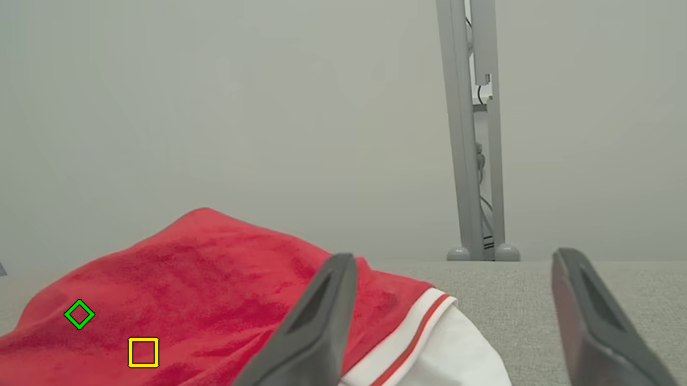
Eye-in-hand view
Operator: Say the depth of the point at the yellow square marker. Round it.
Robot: That's 0.27 meters.
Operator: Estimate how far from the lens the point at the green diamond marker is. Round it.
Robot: Approximately 0.28 meters.
